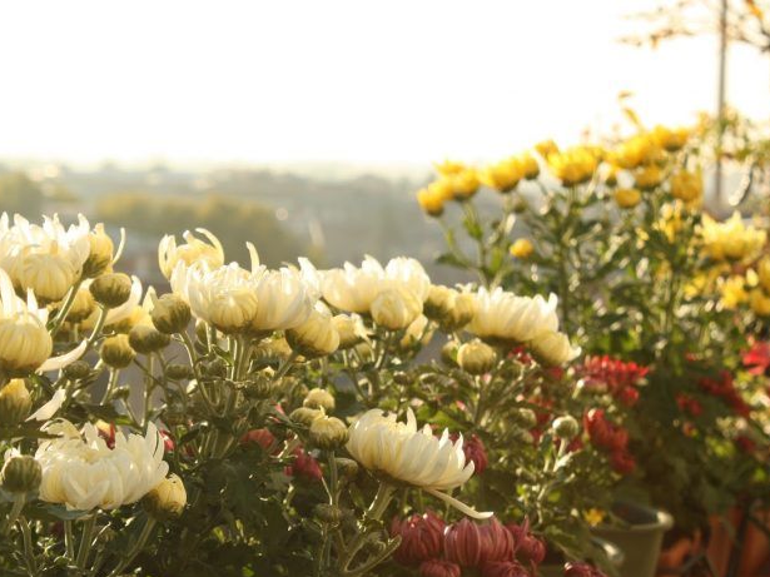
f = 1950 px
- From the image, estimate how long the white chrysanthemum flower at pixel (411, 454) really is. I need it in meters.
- The actual length of the white chrysanthemum flower at pixel (411, 454) is close to 0.074 m.
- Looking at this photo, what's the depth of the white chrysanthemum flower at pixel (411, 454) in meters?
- By my estimate, the white chrysanthemum flower at pixel (411, 454) is 0.871 m from the camera.
